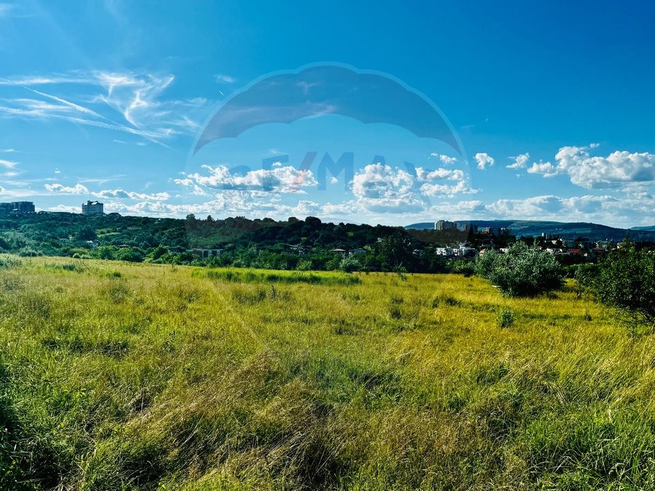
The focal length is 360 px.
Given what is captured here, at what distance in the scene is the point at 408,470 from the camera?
12.3 feet

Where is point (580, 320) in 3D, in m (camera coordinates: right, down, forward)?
(8.00, 2.36, 11.34)

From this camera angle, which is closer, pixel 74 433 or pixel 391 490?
pixel 391 490

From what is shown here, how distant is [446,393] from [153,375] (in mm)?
4596

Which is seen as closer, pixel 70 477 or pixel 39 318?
pixel 70 477

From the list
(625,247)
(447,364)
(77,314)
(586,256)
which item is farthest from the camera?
(586,256)

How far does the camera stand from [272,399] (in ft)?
16.5

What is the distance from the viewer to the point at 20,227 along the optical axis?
2461cm

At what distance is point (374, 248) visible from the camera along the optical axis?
24.0 feet

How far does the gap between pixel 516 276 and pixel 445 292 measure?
32.9ft

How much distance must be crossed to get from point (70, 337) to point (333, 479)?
6403mm

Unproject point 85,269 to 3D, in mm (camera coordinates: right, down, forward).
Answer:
(-11478, 1117, 17016)

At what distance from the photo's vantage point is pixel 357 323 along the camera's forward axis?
8250 mm

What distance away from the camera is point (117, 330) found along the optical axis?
802cm

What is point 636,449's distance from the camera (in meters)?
3.85

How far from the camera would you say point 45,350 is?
6500mm

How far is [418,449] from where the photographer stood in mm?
3938

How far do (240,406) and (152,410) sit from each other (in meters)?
1.12

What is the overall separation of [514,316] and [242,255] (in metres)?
8.24

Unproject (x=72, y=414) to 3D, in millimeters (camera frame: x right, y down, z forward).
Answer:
(-3146, 2093, 4426)

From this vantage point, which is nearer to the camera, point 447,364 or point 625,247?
point 447,364

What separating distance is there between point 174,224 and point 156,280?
216cm

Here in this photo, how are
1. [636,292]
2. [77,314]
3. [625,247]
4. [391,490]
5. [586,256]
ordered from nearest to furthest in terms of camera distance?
1. [391,490]
2. [77,314]
3. [636,292]
4. [625,247]
5. [586,256]
